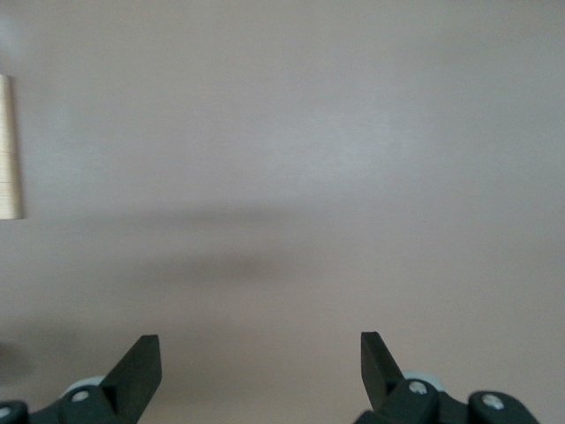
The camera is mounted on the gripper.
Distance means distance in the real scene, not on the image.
distance the spot at pixel <152, 268> and the spot at pixel <278, 30>
Reply in plain English.
=> The 3D distance between the spot at pixel <152, 268> and the spot at pixel <278, 30> comes to 450 millimeters.
How far is the spot at pixel <337, 125> from me, looking through this camera? Reply in plain English.
=> The spot at pixel <337, 125> lies at roughly 560 millimeters from the camera.
What is the depth value of the spot at pixel <152, 268>? Reply in plain English.
=> The spot at pixel <152, 268> appears at a camera distance of 596 millimeters.
